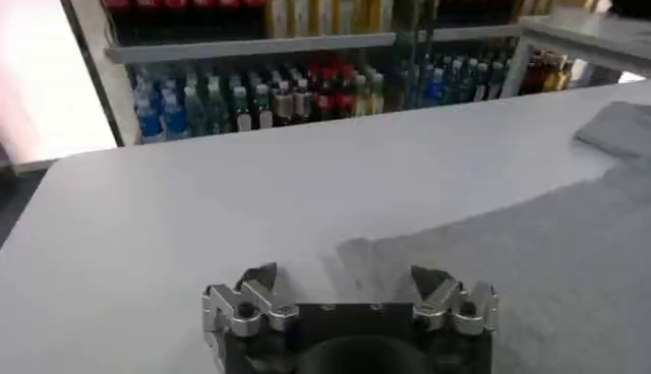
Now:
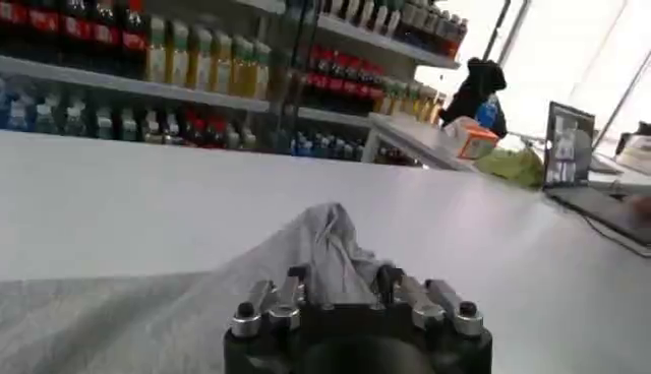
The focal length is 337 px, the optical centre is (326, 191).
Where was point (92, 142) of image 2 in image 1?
[327, 127]
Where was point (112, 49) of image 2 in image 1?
[236, 11]
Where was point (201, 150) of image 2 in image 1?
[427, 112]
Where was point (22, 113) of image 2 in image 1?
[174, 99]
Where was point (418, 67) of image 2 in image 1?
out of view
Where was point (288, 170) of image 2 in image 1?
[532, 117]
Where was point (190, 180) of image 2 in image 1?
[459, 155]
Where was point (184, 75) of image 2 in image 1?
[307, 20]
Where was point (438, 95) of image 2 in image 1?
out of view
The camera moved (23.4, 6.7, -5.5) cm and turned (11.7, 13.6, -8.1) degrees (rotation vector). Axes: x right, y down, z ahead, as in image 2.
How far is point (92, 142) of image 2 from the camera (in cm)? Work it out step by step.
In image 1: (327, 127)
Lens distortion: small
Corrected for the turn = (327, 127) rotated by (-11.7, -13.6, 8.1) degrees = (251, 191)
Disparity in x = 251 - 92 = 159 px
Pixels from centre = 251 - 326 = -75 px
Depth = (focal length · move right - pixels from centre · move ahead) / disparity = (337 · 23.4 - (-75) · (-5.5)) / 159 = (7885.8 - 412.5) / 159 = 7473.3 / 159 = 47.0 cm
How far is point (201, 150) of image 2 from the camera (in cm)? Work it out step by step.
In image 1: (427, 112)
Lens distortion: small
Corrected for the turn = (427, 112) rotated by (-11.7, -13.6, 8.1) degrees = (348, 193)
Disparity in x = 348 - 201 = 147 px
Pixels from centre = 348 - 326 = 22 px
Depth = (focal length · move right - pixels from centre · move ahead) / disparity = (337 · 23.4 - 22 · (-5.5)) / 147 = (7885.8 - (-121)) / 147 = 8006.8 / 147 = 54.5 cm
